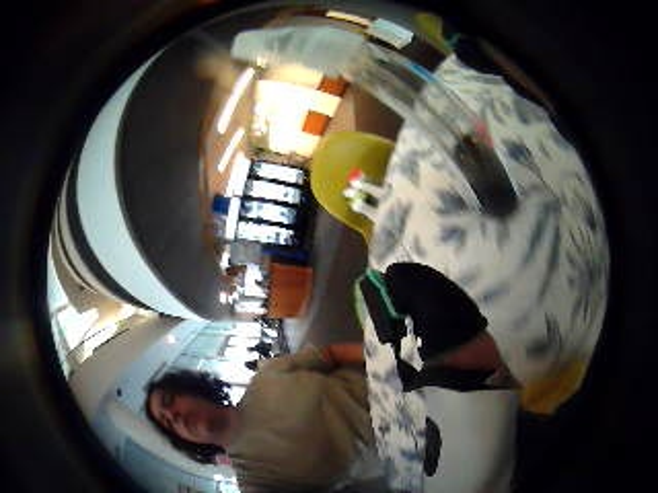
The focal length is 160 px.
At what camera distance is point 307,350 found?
0.511m

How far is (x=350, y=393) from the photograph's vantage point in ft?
1.089

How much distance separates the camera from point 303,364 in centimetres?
45.3

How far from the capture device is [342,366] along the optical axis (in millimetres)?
494

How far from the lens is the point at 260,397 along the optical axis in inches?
13.14

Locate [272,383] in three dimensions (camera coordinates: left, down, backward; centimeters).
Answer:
(15.7, 28.6, -37.3)

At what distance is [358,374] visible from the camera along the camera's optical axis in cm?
39.8

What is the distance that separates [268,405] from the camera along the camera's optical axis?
307mm

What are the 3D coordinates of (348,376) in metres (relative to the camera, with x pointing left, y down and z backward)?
(-0.056, 0.270, -0.394)

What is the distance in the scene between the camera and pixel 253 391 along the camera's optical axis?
35.8cm

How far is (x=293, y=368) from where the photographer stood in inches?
17.06

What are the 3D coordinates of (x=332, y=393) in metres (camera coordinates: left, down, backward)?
(-0.009, 0.280, -0.336)
